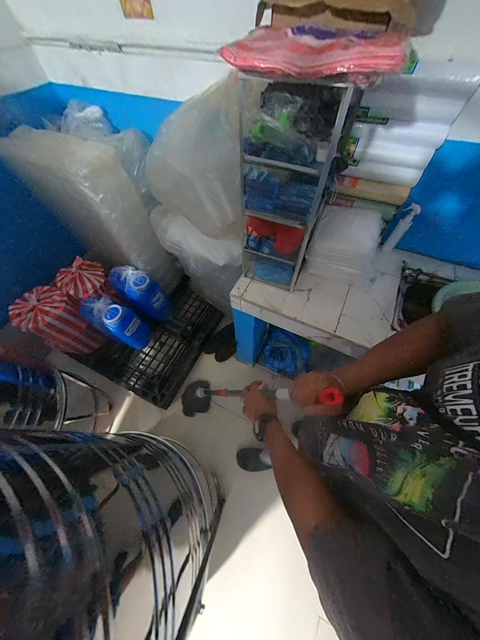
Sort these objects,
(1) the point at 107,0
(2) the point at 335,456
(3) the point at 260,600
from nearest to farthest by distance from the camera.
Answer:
(2) the point at 335,456 < (1) the point at 107,0 < (3) the point at 260,600

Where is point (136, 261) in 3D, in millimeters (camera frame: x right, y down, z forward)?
(-709, -403, 1443)

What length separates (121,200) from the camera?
3.892 feet

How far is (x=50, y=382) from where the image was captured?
1.15 m

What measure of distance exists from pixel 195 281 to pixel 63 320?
908 millimetres

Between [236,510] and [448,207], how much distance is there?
1.98 m

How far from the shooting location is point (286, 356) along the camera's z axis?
1.40 m

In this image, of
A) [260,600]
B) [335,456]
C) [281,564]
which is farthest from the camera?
[281,564]

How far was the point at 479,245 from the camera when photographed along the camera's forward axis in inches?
36.65

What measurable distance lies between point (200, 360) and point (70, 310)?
0.94 meters

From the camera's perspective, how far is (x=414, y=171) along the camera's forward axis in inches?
33.10

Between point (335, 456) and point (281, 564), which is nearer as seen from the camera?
point (335, 456)

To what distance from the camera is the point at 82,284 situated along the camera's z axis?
1.39 m

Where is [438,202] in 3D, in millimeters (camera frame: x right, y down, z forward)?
(817, -485, 865)

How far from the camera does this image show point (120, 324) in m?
1.33

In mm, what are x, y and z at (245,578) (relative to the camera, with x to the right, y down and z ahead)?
(30, 1452, 1181)

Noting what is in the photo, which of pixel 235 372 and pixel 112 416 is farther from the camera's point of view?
pixel 235 372

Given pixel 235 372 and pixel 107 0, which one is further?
pixel 235 372

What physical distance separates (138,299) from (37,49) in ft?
4.42

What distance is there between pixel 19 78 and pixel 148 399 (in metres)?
2.00

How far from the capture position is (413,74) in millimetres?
649

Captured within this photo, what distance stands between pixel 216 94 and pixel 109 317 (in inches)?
47.10

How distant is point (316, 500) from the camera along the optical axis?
34.5 cm
